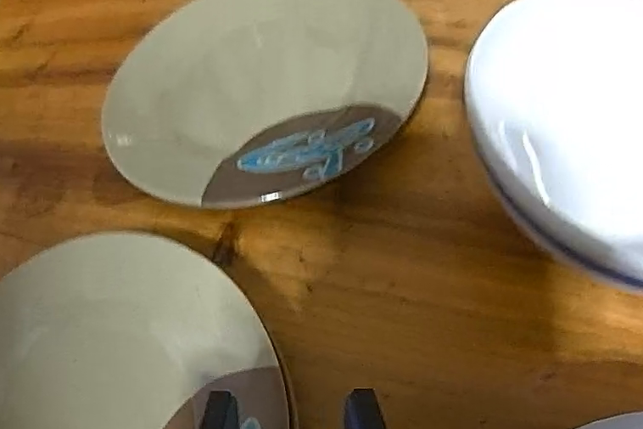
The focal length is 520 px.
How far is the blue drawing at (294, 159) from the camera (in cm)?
19.9
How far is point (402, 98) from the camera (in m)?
0.19
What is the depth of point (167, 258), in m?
0.18
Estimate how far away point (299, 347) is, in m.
0.18
